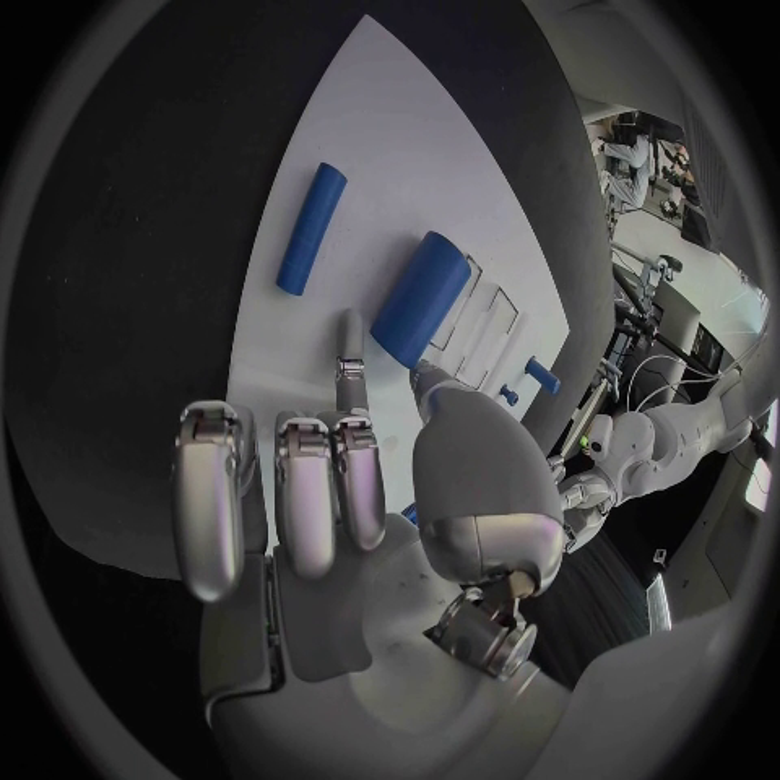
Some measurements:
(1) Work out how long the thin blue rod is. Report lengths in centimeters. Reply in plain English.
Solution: A ruler laid along the thin blue rod would read about 5.1 cm.
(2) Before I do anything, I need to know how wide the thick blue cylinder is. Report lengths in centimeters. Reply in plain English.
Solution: The thick blue cylinder is approximately 3.1 cm in width.
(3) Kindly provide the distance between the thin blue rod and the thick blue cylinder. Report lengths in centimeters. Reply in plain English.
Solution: As the crow flies, the thin blue rod to the thick blue cylinder is 6.1 cm.
